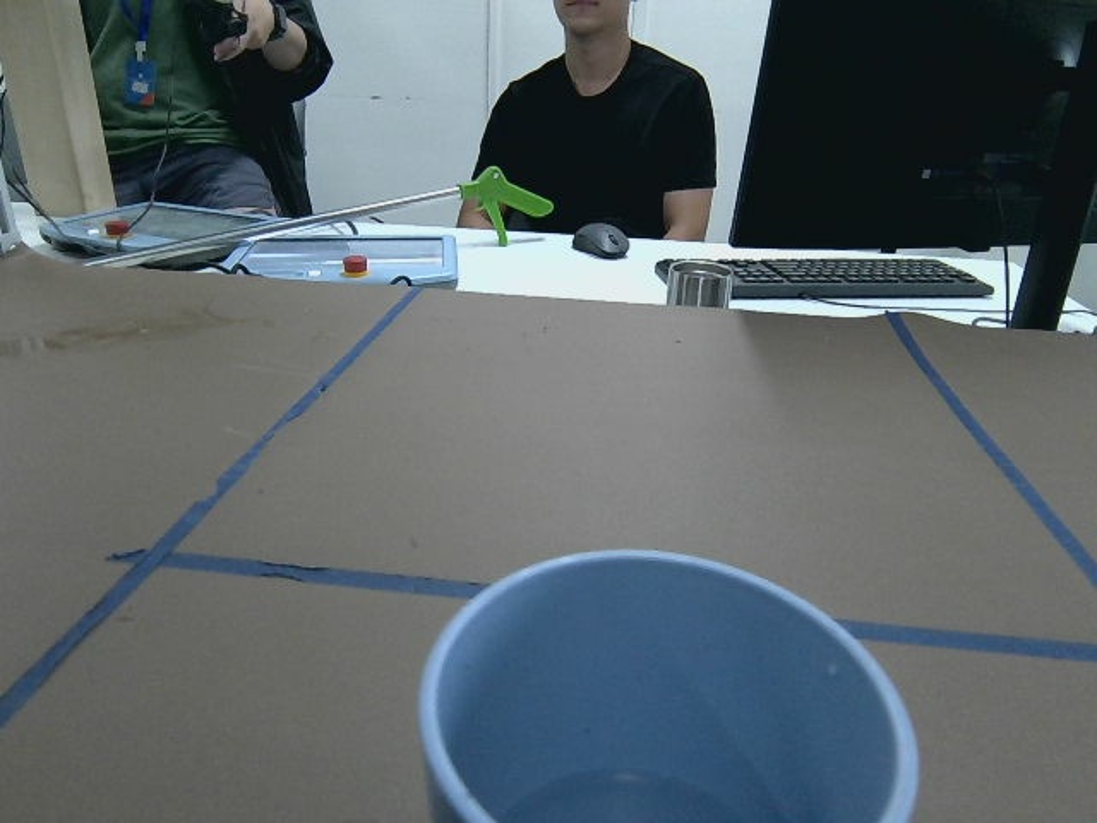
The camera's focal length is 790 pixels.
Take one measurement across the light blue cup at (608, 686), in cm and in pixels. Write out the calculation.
Physical size ≈ 7.9 cm
Endpoints: (422, 686), (892, 686)
Size in the image = 892 - 422 = 470 px
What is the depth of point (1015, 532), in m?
0.371
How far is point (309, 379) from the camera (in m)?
0.505
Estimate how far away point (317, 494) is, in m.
0.379
